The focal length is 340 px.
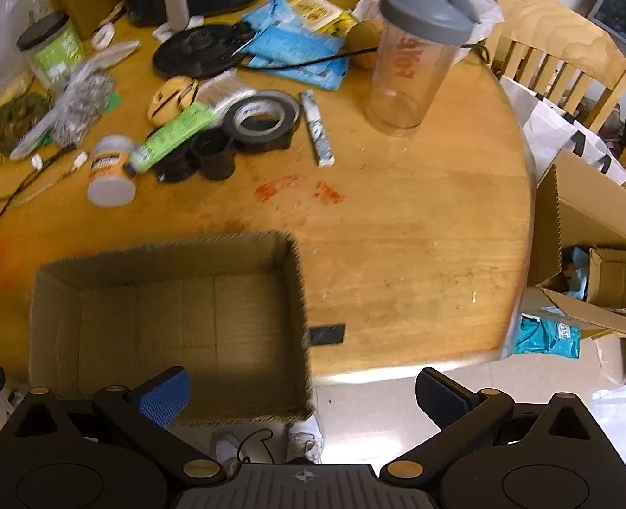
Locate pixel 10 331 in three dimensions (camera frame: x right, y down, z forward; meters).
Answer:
(-0.332, 0.070, 0.274)

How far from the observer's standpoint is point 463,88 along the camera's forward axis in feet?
1.499

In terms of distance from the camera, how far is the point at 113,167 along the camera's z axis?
0.298 m

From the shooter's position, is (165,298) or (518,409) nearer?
(518,409)

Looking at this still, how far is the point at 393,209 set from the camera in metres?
0.361

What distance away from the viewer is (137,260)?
0.838 ft

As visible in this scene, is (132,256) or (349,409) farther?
(349,409)

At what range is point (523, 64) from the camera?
1.781 feet

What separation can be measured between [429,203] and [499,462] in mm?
342

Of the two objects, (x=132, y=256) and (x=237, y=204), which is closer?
(x=132, y=256)

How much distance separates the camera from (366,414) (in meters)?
0.907

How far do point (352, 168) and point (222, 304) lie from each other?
197 mm

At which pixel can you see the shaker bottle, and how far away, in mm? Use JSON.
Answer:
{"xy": [414, 55], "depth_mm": 279}

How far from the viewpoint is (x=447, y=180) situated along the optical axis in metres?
0.384

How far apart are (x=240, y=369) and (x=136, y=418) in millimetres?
219

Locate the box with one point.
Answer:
(293, 288)

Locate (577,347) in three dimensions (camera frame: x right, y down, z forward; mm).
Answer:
(593, 180, 602)

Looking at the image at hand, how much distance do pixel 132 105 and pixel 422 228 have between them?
38.3 centimetres

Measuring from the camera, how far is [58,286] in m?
0.258
